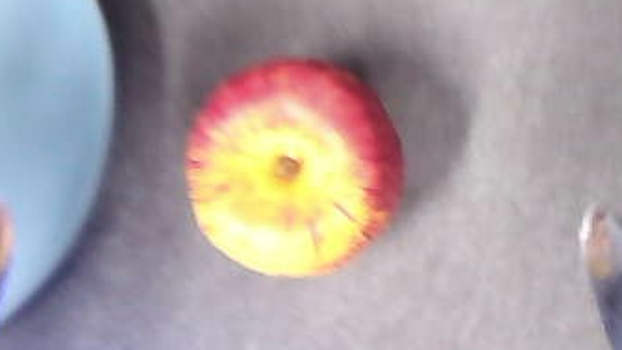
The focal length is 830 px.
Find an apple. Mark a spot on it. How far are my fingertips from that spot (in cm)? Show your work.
Where the fingertips would meet: at (302, 227), depth ≈ 13.4 cm
Apple: at (295, 156), depth ≈ 26.0 cm
Ahead = object depth - fingertip depth = 26.0 - 13.4 = 12.6 cm
Right of the fingertips ≈ -0.2 cm
Down from the fingertips ≈ 0.2 cm
Straight-line distance = √(ahead² + right² + down²) = √(12.6² + (-0.2)² + 0.2²) = 12.6 cm
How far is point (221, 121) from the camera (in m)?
0.27
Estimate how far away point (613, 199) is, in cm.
28.1
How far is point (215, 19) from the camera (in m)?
0.34
